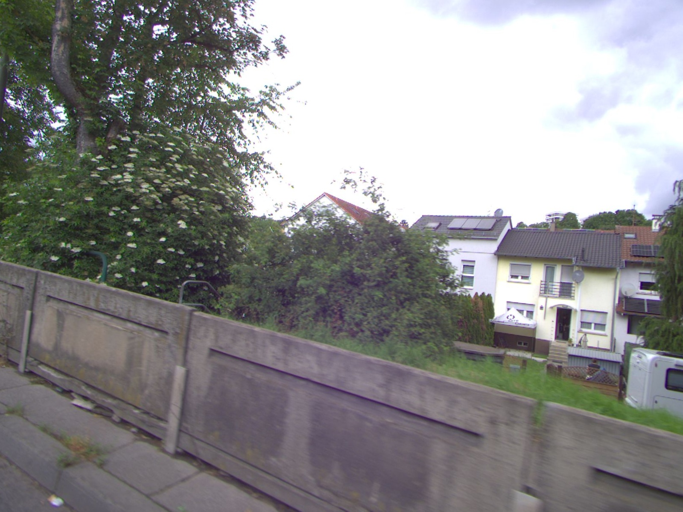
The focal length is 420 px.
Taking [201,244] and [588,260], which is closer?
[201,244]

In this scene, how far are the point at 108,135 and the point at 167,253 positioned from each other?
3.03m

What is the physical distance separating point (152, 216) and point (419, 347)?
6.19 meters

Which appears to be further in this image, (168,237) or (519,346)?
(519,346)

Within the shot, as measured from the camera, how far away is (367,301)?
232 inches

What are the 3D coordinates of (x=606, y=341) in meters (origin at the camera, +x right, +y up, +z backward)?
(16.95, -5.25, -26.29)

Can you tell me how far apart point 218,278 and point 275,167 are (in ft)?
24.9

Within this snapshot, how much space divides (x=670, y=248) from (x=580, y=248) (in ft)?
50.9

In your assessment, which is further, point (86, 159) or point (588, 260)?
point (588, 260)

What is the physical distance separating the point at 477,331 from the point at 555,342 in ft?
21.9

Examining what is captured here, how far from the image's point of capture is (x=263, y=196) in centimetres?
1432

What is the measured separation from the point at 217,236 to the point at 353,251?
3.65 meters

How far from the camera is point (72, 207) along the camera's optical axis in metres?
8.07

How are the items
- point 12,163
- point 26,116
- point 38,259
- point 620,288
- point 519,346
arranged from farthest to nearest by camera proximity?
point 519,346 > point 620,288 > point 12,163 > point 26,116 > point 38,259

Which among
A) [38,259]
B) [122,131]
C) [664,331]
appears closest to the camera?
[38,259]

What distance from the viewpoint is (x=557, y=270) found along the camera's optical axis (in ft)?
95.0

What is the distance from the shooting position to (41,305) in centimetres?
380

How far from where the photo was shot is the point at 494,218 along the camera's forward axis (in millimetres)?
34719

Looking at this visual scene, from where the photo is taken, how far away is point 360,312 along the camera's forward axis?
592 cm

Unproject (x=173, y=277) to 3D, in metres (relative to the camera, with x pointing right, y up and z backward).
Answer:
(-3.56, -0.44, -9.05)

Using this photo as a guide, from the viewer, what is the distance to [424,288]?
21.1 ft

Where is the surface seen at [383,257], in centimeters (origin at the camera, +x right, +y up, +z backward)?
(64, -3, -645)

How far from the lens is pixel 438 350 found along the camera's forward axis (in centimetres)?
550
